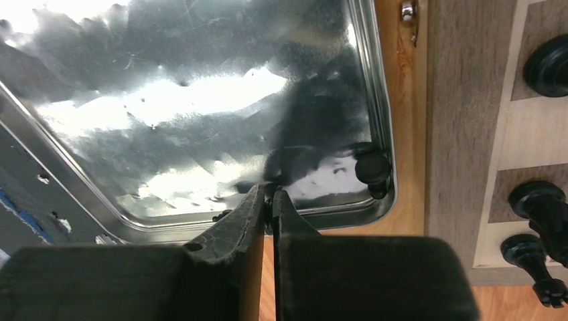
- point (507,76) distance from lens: 9.5 cm
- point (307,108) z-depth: 13.1 cm
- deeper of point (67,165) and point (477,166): point (67,165)
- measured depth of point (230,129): 14.4 cm
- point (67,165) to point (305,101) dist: 15.4 cm
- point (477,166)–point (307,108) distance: 7.4 cm
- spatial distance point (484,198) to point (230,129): 12.0 cm
